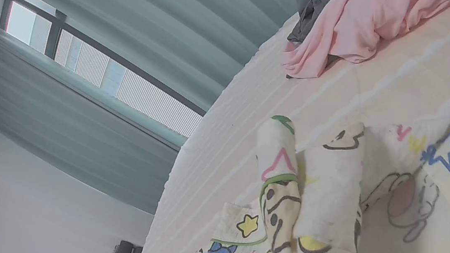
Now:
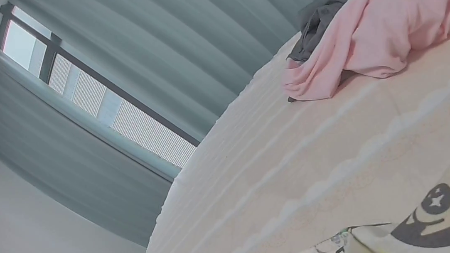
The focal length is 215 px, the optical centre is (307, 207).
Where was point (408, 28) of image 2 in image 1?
[374, 24]
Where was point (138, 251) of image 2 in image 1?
[144, 217]
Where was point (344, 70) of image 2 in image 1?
[329, 55]
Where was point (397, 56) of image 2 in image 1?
[366, 46]
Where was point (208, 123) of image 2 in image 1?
[212, 92]
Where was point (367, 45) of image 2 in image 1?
[344, 36]
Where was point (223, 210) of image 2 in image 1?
[229, 168]
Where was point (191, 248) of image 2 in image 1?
[201, 201]
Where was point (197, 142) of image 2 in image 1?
[202, 111]
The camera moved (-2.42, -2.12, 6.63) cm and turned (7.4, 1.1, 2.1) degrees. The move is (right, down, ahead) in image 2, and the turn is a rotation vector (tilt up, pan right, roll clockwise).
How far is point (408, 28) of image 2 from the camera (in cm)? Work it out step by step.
Same point in image 1: (374, 24)
Lens distortion: too large to triangulate
Depth by eye ~ 13.8 cm
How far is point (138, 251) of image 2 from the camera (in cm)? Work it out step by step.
Same point in image 1: (144, 217)
Lens distortion: too large to triangulate
Depth by eye ~ 211.2 cm
